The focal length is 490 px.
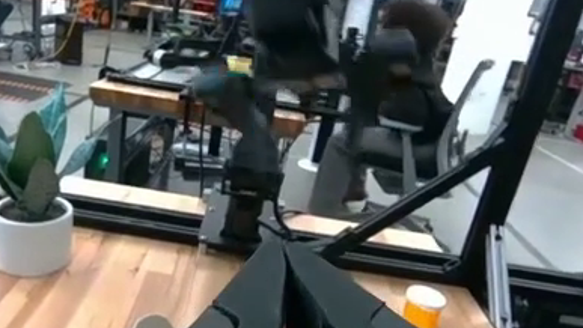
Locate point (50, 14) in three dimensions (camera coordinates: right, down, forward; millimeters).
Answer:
(-2403, -1498, 4697)

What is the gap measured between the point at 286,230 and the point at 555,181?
4456 mm

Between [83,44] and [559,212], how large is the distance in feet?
14.784

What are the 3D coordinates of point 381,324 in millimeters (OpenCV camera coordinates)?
(13, 23, 69)

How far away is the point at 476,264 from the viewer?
0.767 metres

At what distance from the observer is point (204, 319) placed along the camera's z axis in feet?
0.217

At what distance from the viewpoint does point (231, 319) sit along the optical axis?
6.8 cm

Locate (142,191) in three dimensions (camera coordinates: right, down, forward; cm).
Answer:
(-27.0, 5.0, 86.1)

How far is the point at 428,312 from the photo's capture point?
0.594 m

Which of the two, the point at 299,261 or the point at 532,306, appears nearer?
the point at 299,261

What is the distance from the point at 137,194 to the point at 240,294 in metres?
0.817

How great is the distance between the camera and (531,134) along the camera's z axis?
70.3cm

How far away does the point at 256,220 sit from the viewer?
29.04 inches

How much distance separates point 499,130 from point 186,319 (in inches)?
19.59

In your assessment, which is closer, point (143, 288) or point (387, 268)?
point (143, 288)

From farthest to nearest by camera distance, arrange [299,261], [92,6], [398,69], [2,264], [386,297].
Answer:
[92,6] > [386,297] > [2,264] > [398,69] > [299,261]

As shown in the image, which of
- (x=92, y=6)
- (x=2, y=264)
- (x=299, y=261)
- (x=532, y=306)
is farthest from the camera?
(x=92, y=6)

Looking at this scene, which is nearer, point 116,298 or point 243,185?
point 116,298

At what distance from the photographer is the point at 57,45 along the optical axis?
479.0 cm

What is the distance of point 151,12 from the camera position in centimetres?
478.2

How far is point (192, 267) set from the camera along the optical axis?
2.219 ft

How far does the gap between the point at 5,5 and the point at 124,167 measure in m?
3.799

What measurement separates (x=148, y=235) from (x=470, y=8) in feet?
15.159
